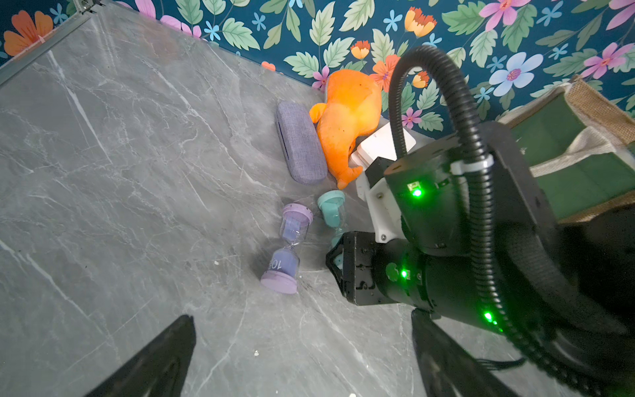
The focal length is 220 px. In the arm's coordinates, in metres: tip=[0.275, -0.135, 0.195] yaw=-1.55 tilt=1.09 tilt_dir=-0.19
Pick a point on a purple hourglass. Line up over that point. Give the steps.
Purple hourglass: pixel (286, 247)
Going straight down, the gripper lands at: (244, 343)
Offset right in the picture ≈ 0.036 m
Offset up in the picture ≈ 0.101 m
Picture right, in the arm's axes = (cos(yaw), sin(yaw)) = (cos(-1.55), sin(-1.55)) = (0.021, -1.000)
Picture up, in the arm's axes = (-sin(yaw), cos(yaw)) = (1.000, 0.021)
Move = offset right * picture right + offset up * picture up = 0.036 * (0.021, -1.000) + 0.101 * (1.000, 0.021) = (0.102, -0.034) m
Target = tip + move = (0.275, -0.135) + (0.102, -0.034) = (0.377, -0.169) m
Length of the move = sqrt(0.102^2 + (-0.034)^2) = 0.108 m
Lined up to begin with (within 0.02 m)? 0.108 >= 0.02, so no
